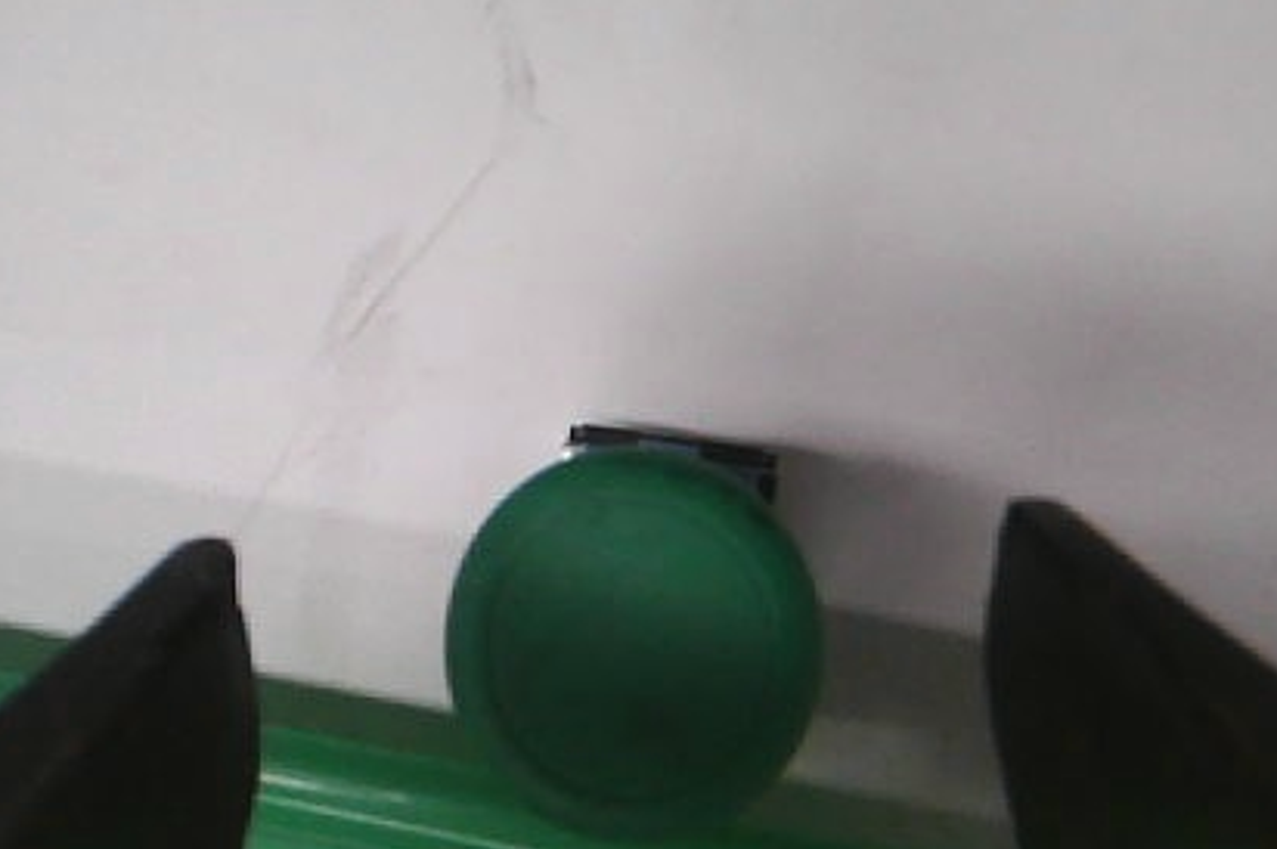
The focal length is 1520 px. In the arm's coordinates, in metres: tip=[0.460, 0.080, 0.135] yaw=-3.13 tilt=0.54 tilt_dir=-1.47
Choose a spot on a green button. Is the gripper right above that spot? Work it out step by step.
Green button: at (630, 611)
Where the gripper would land: (662, 606)
Error right in the picture ≈ -0.004 m
Error up in the picture ≈ -0.001 m
Picture right, in the arm's axes = (cos(yaw), sin(yaw)) = (cos(-3.13), sin(-3.13)) = (-1.000, -0.012)
Picture up, in the arm's axes = (-sin(yaw), cos(yaw)) = (0.012, -1.000)
Move = error right × picture right + error up × picture up = -0.004 × (-1.000, -0.012) + (-0.001) × (0.012, -1.000) = (0.004, 0.001) m
Goal = tip + move = (0.460, 0.080) + (0.004, 0.001) = (0.464, 0.081) m
Distance to move = √(0.004² + 0.001²) = 0.004 m
Lined up (within 0.02 m)? 0.004 < 0.02, so yes
